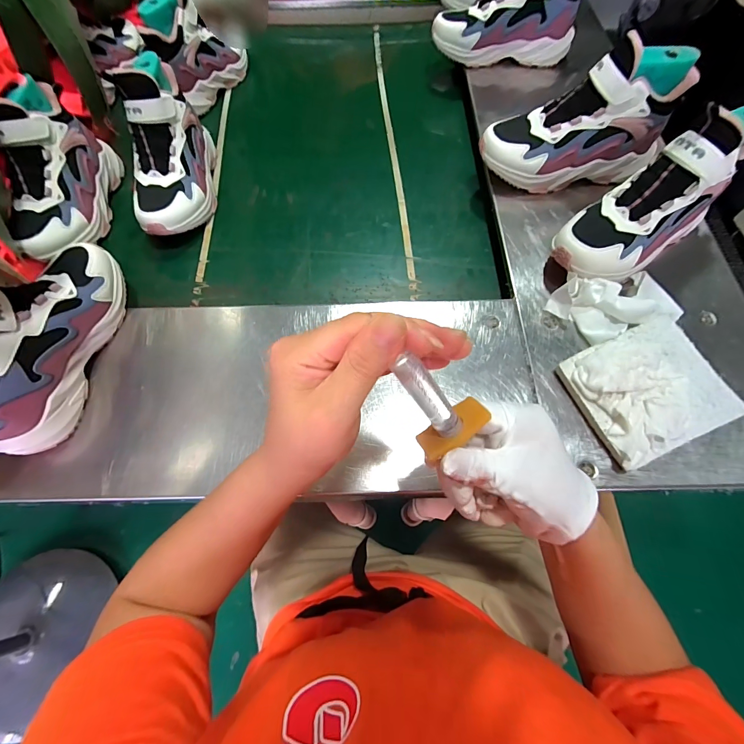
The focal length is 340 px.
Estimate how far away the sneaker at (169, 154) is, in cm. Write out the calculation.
Edge pixels: (148, 50), (182, 234)
True size parallel to the image plane: about 27.3 cm
Apparent size = sqrt((182 - 148)^2 + (234 - 50)^2) = 187 px
Depth = focal length * true size / apparent size = 340 * 27.3 / 187 = 49.6 cm
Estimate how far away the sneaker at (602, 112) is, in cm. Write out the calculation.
Edge pixels: (506, 183), (700, 53)
True size parallel to the image plane: about 31.5 cm
Apparent size = sqrt((700 - 506)^2 + (183 - 53)^2) = 234 px
Depth = focal length * true size / apparent size = 340 * 31.5 / 234 = 45.8 cm
